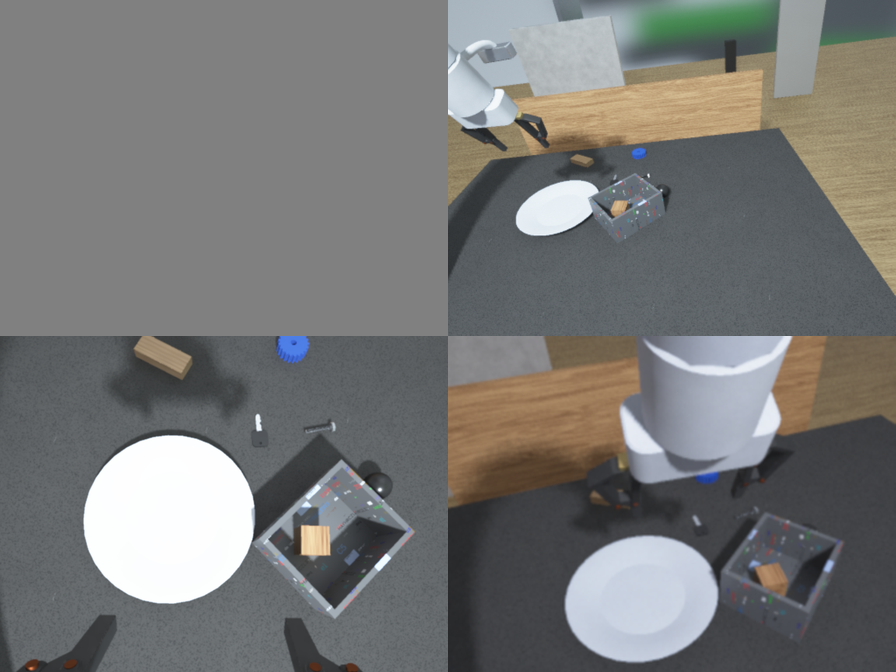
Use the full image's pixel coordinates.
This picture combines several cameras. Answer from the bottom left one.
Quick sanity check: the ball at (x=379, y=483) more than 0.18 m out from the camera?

yes

